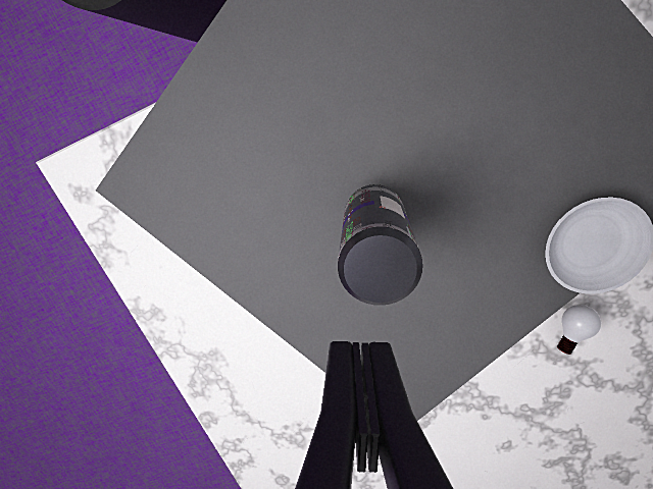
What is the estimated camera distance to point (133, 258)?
42.9 centimetres

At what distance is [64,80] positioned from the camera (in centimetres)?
114.9

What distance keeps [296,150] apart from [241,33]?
0.103 metres

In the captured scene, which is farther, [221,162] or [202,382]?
[202,382]

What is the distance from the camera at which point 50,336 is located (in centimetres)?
142.5

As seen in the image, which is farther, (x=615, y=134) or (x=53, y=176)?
(x=53, y=176)

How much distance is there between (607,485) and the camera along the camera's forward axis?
0.479 metres

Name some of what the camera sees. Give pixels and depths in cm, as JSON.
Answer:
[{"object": "can", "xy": [378, 248], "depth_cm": 26.5}, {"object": "bowl", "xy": [599, 246], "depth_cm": 38.6}, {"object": "bulb", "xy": [578, 326], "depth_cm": 38.7}]

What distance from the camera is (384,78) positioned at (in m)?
0.357

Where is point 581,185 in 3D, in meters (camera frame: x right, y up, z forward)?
(0.218, 0.050, 0.374)

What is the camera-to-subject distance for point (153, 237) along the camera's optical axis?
42.0cm

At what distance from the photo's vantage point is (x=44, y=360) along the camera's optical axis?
4.787 ft

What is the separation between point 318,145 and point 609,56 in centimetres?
23.8

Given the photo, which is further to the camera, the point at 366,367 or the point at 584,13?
the point at 584,13

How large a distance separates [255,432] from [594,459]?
36.8cm

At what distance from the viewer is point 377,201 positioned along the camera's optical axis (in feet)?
1.069

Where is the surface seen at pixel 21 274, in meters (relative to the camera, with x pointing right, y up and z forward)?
(-0.945, -0.093, 1.355)

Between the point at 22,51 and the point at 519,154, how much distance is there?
1290mm
